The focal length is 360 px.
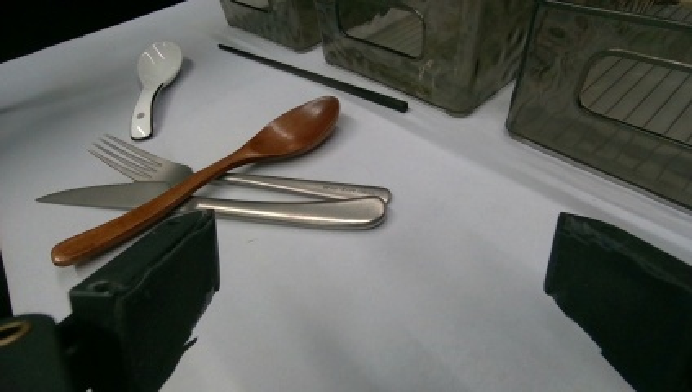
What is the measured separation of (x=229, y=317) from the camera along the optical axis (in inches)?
6.19

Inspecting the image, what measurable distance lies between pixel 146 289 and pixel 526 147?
0.677ft

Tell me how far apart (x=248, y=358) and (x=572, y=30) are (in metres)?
0.200

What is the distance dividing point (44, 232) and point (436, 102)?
0.259 metres

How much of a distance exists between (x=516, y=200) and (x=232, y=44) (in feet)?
1.080

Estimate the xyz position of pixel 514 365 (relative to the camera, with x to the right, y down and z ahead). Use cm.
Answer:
(6.2, 6.2, 12.9)

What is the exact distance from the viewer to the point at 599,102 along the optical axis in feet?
0.713

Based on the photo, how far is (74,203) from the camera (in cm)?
22.4

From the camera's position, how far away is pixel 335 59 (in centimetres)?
30.2

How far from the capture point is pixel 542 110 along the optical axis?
0.620 ft

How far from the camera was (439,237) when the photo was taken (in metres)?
0.172

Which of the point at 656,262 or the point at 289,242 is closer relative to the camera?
the point at 656,262

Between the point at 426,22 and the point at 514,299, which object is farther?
the point at 426,22

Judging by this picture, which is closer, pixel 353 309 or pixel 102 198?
pixel 353 309

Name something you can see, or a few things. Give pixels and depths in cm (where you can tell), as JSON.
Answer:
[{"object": "wooden spoon", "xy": [229, 164], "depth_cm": 21.3}, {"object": "metal knife", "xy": [212, 204]}]

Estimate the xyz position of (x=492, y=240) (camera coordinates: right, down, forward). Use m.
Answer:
(0.069, 0.021, 0.166)

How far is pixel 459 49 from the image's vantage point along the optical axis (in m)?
0.206

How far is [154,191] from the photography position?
0.216 metres
